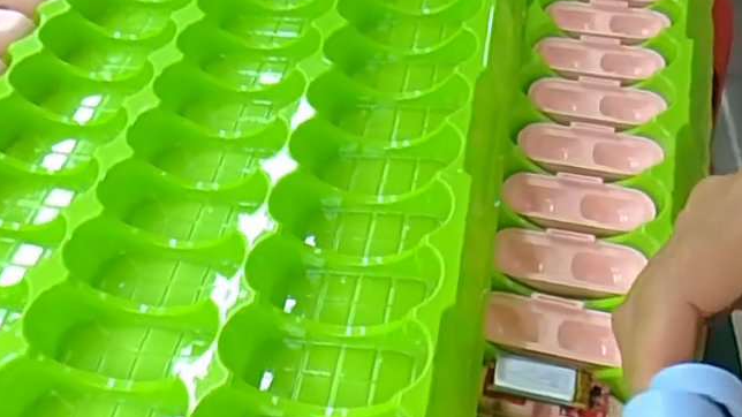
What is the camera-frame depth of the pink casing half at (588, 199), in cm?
33.6
